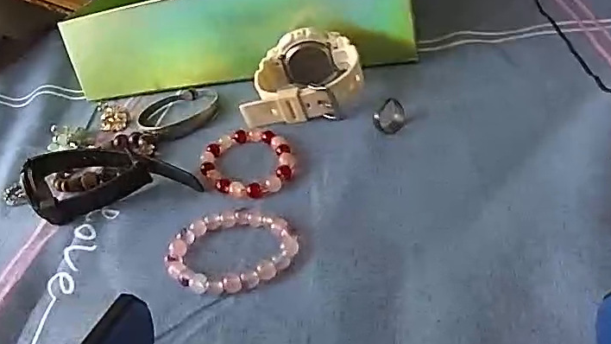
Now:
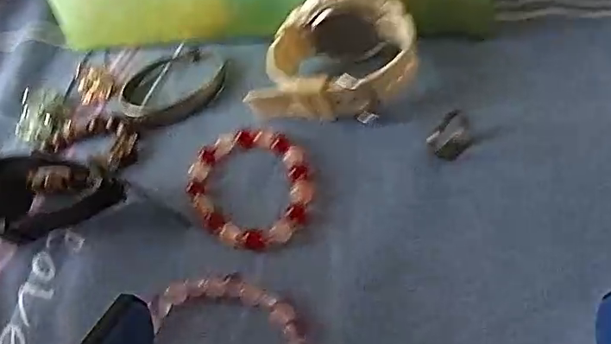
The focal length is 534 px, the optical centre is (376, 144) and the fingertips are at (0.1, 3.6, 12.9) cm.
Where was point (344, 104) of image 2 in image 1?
[313, 106]
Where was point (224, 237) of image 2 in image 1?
[232, 191]
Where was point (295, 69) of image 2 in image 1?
[274, 88]
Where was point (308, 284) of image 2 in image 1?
[296, 211]
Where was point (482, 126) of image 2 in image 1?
[415, 112]
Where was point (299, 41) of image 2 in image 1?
[276, 69]
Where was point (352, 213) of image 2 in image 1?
[323, 170]
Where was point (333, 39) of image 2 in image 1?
[300, 74]
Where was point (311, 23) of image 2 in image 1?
[284, 56]
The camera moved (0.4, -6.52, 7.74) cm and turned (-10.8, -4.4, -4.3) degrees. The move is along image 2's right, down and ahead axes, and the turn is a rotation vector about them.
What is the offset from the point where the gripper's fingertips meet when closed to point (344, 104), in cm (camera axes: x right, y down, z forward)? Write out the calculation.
Match in image 1: (313, 106)
Lens distortion: small
Corrected for the turn = (313, 106) rotated by (10.8, 4.4, 4.3) degrees = (360, 0)
Shift in y = 0 − 104 = -104 px
Pixels from centre = 0 − 144 = -144 px
Depth = (focal length × move down − pixels from centre × move ahead) ÷ shift = (534 × (-6.52) − (-144) × 7.74) ÷ (-104) = (-3481.68 − (-1114.56)) ÷ (-104) = -2367.12 ÷ (-104) = 22.8 cm
Right of the camera = (x − centre x) × depth ÷ focal length = (344 − 376) × 22.8 ÷ 534 = -1.4 cm
Down from the camera = (y − centre y) × depth ÷ focal length = (104 − 144) × 22.8 ÷ 534 = -1.7 cm
From the fingertips = (right, down, depth) − fingertips = (-1.4, -1.7, 22.8) − (0.1, 3.6, 12.9) = (-1.5, -5.3, 9.9) cm
Is that point where the fingertips would close? no
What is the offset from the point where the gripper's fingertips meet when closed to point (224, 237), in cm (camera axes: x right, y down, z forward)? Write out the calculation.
Match in image 1: (232, 191)
Lens distortion: small
Corrected for the turn = (232, 191) rotated by (10.8, 4.4, 4.3) degrees = (276, 81)
Shift in y = 81 − 237 = -156 px
Pixels from centre = 81 − 144 = -63 px
Depth = (focal length × move down − pixels from centre × move ahead) ÷ shift = (534 × (-6.52) − (-63) × 7.74) ÷ (-156) = (-3481.68 − (-487.62)) ÷ (-156) = -2994.06 ÷ (-156) = 19.2 cm
Right of the camera ≈ -5.7 cm
Down from the camera ≈ 3.5 cm
From the fingertips = (right, down, depth) − fingertips = (-5.7, 3.5, 19.2) − (0.1, 3.6, 12.9) = (-5.8, -0.1, 6.3) cm
Is that point where the fingertips would close? no
